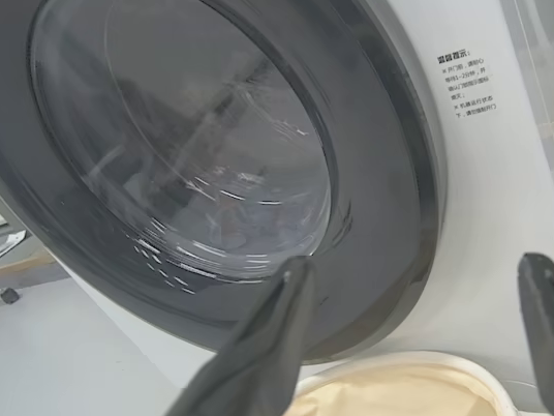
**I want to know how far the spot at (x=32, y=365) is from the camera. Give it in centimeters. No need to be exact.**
about 166 cm

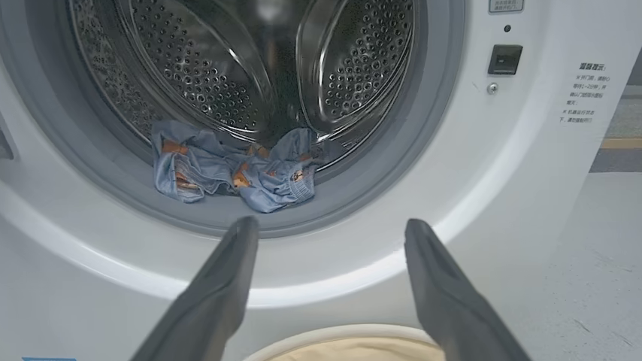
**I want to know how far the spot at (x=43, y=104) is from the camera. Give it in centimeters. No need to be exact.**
about 30 cm

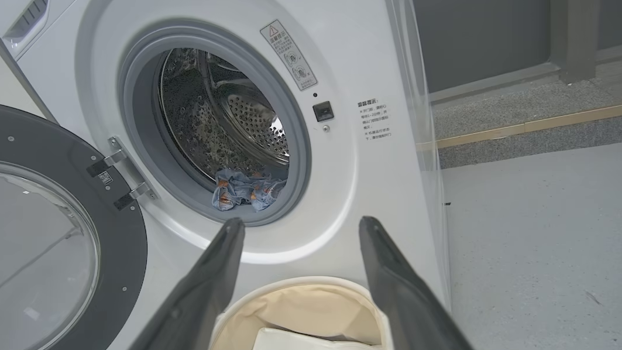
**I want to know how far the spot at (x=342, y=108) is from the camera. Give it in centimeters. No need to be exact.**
about 37 cm

